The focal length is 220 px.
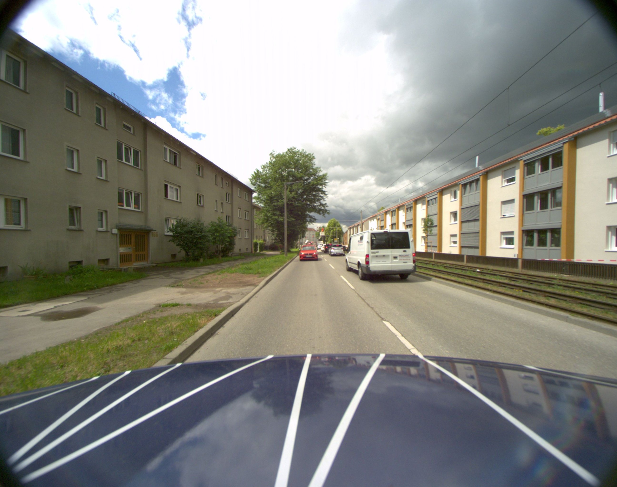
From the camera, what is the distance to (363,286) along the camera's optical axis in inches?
327

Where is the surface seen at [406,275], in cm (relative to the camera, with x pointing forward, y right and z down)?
(775, 345, 107)

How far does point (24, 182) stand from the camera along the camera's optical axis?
8.19 meters

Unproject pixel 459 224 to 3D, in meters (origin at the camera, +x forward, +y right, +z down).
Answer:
(24.30, 16.75, -2.36)

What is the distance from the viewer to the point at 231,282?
29.6 ft

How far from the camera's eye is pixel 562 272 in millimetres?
9527

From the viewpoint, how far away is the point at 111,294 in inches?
289

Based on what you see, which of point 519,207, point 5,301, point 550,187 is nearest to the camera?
point 5,301

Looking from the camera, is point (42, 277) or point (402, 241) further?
point (42, 277)

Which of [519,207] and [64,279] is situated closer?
[64,279]

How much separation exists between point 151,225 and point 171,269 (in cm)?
333

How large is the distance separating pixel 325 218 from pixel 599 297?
28525 millimetres

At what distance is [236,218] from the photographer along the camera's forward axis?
26229 millimetres

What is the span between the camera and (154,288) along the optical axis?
26.5 feet

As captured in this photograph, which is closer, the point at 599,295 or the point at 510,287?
the point at 599,295

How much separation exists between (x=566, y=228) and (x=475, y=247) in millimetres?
7770

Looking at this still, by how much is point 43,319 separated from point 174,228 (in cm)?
1004

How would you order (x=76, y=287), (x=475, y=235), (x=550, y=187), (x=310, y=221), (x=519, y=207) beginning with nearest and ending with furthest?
(x=76, y=287) → (x=550, y=187) → (x=519, y=207) → (x=475, y=235) → (x=310, y=221)

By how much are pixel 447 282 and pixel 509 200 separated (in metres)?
14.5

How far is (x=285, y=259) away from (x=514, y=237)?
19.2 m

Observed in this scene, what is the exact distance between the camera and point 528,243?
53.8ft

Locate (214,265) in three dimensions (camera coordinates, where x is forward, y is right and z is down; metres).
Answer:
(15.56, -6.85, 1.42)

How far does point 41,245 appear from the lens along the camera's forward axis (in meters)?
8.67
